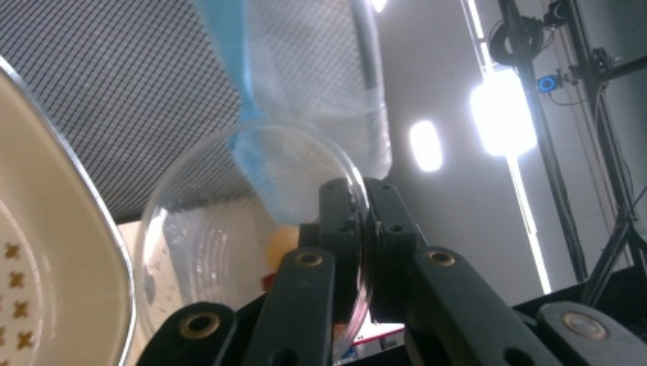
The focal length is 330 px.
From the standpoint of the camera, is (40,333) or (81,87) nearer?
(40,333)

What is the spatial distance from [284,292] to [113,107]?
0.17m

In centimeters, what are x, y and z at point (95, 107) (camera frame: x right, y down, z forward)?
(-12.5, -4.1, 18.0)

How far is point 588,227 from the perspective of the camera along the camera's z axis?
252.1cm

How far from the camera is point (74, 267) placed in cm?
13.7

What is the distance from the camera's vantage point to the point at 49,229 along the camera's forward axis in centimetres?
13.3

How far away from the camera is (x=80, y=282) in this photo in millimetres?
137

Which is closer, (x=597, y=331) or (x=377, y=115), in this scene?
(x=597, y=331)

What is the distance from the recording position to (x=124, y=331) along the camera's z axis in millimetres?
136

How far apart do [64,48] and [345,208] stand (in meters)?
0.18

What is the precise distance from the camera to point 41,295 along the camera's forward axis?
130 millimetres

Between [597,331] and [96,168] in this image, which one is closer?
[597,331]

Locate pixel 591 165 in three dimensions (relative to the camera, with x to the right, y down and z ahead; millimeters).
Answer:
(2003, -129, 2455)

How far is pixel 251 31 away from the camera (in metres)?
0.15

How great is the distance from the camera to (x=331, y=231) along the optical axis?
8.0 centimetres

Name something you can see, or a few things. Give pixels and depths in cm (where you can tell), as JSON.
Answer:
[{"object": "basket", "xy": [67, 229], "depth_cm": 13.6}, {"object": "cup", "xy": [228, 252]}, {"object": "bag", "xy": [228, 46]}]

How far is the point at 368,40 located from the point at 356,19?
1.2cm

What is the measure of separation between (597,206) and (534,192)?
41.4 centimetres
